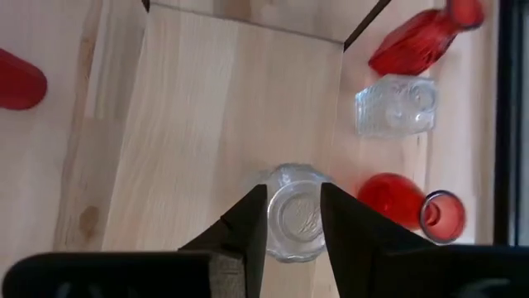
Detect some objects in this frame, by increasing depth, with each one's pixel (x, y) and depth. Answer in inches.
- red glass vase: [440, 214]; 8.6 in
- clear glass jar: [395, 106]; 9.9 in
- red cup: [23, 85]; 9.9 in
- red glass vase: [418, 43]; 10.5 in

